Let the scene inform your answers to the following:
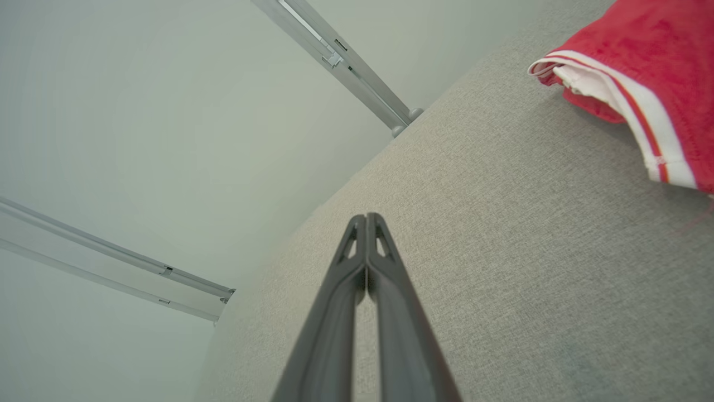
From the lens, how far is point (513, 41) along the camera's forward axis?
342mm

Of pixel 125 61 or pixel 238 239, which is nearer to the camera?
pixel 125 61

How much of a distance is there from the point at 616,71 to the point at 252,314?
56.1cm

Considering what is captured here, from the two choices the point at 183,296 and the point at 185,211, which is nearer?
the point at 185,211

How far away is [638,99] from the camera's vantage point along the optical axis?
0.15m

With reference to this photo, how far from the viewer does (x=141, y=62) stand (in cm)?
52.8

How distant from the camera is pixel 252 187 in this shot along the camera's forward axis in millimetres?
756

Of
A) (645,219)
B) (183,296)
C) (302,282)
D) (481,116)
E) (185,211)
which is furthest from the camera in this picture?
(183,296)

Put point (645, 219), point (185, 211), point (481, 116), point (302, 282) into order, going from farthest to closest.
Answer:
1. point (185, 211)
2. point (302, 282)
3. point (481, 116)
4. point (645, 219)

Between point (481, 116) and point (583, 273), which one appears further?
point (481, 116)

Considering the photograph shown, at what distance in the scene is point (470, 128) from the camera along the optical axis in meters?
0.30

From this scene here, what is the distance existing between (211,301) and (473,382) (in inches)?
43.08

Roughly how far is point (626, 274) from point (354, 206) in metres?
0.30

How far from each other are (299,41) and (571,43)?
1.601 ft

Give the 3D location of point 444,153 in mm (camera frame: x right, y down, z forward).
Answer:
(102, -56, 315)

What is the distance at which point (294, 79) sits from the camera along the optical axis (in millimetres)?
602

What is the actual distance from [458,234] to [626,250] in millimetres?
113

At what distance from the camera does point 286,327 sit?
1.246 ft

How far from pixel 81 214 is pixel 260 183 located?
1.570 ft

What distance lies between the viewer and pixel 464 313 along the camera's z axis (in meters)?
0.21

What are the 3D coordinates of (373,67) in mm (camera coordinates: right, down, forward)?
(40, -304, 615)

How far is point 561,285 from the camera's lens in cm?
17.2

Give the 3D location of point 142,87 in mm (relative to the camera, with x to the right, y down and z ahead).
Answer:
(-447, -240, 556)
